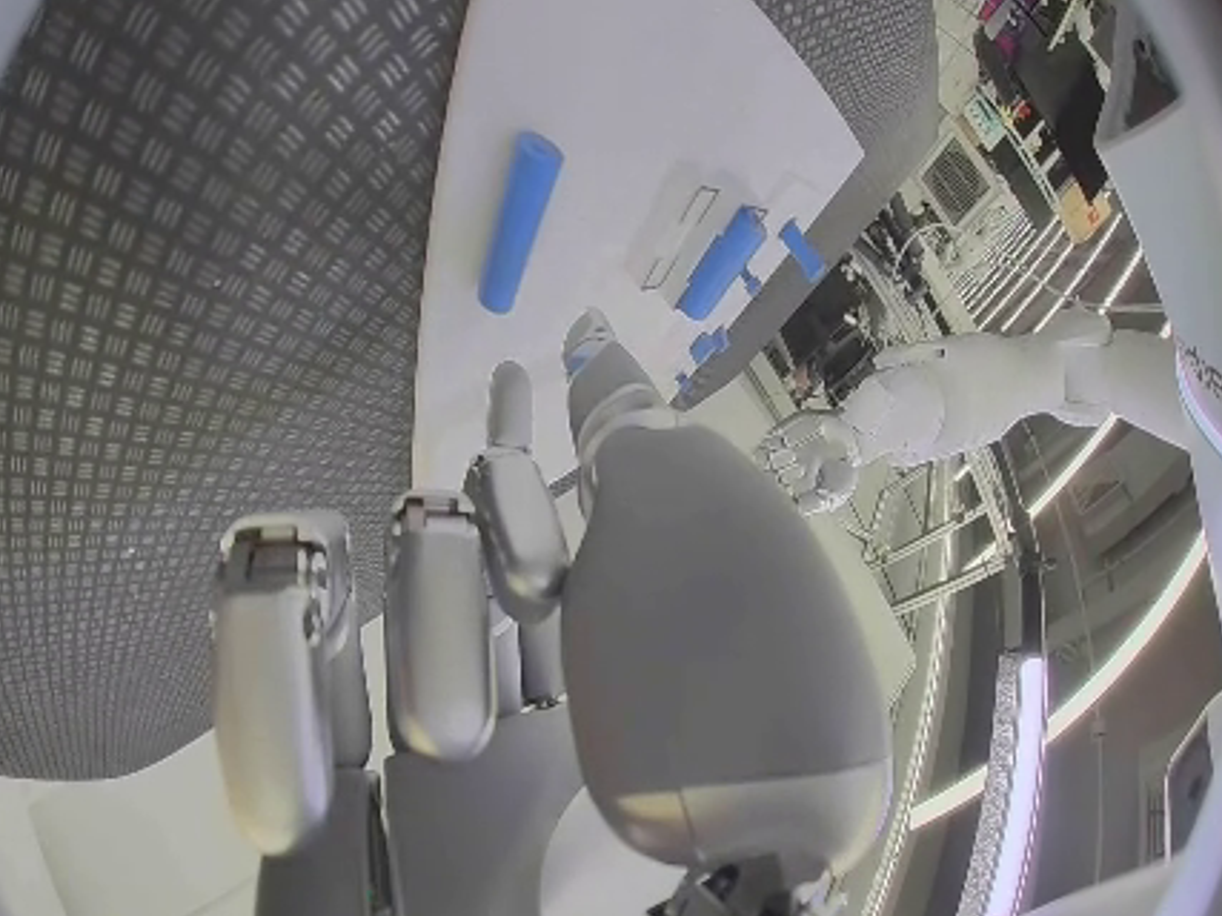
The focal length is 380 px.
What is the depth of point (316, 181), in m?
0.072
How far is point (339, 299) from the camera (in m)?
0.102
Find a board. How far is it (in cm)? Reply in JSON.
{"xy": [596, 50], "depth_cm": 8.7}
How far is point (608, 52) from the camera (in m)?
0.089
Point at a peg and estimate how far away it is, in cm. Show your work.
Location: (516, 218)
Opposite edges: (497, 314), (542, 136)
Size in pixels = sqrt((542 - 497)**2 + (314 - 136)**2) = 184 px
True size ~ 5.0 cm
Distance from the camera = focal length * true size / size in pixels = 380 * 5.0 / 184 = 10.3 cm
